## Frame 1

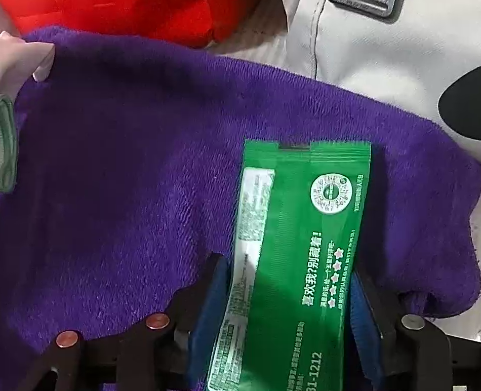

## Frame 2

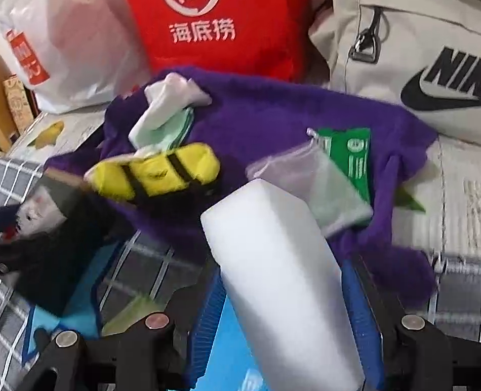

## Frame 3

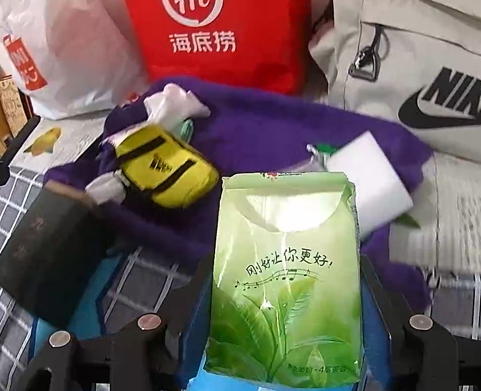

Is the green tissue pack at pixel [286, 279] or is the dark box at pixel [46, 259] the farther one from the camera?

Farther: the dark box

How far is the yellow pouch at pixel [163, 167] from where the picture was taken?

30.0 centimetres.

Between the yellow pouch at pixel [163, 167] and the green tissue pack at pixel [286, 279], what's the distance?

~23.0 centimetres

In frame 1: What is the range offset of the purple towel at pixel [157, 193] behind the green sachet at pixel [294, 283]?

I'd say 5.5 centimetres.

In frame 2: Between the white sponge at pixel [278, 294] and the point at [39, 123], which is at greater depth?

The point at [39, 123] is the more distant one.

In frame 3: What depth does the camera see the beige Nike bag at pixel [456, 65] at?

I'd say 23.5 centimetres.

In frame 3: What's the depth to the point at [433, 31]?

It's roughly 23.6 centimetres from the lens.

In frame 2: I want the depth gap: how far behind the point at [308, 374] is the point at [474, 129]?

16.6 centimetres behind.

